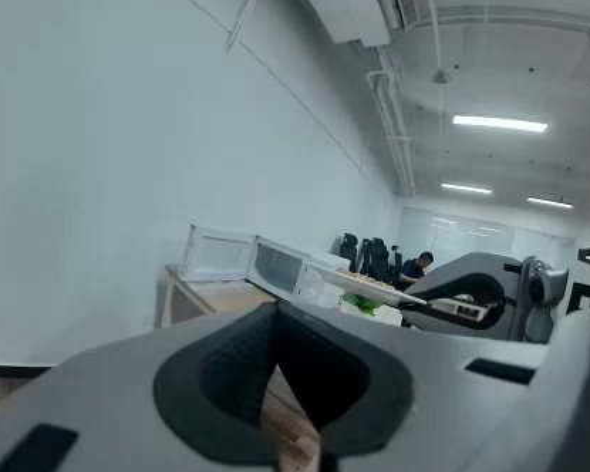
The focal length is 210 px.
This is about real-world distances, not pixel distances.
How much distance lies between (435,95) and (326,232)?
2834 millimetres

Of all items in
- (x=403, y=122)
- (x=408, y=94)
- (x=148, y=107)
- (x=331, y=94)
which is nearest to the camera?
(x=148, y=107)

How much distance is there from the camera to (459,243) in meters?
4.735

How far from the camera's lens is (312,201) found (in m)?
2.141

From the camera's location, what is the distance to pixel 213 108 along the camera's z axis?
1.008 m

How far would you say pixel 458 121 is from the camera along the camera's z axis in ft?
6.839

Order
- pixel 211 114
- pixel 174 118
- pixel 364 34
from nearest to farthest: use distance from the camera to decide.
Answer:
pixel 174 118
pixel 211 114
pixel 364 34

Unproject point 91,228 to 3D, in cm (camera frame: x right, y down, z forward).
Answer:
(-87.4, 0.0, 70.0)

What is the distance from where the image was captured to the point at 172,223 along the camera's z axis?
1.030m

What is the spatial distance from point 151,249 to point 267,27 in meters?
1.662

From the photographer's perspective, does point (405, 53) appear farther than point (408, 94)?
No

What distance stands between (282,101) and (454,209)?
540.8 cm

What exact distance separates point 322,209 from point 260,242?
4.599ft

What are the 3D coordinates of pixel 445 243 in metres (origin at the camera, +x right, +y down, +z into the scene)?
(3.764, 0.296, 4.932)

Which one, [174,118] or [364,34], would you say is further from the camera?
[364,34]

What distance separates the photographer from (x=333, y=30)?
1.336 metres

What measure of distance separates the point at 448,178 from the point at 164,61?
5994 millimetres

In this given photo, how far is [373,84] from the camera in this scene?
1918 millimetres

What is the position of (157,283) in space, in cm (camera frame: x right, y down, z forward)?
(-74.3, 28.5, 104.2)

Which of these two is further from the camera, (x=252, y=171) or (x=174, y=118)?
(x=252, y=171)

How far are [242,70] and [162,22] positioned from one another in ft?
1.824

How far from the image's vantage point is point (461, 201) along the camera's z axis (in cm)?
477.6

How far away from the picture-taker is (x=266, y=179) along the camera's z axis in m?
1.519
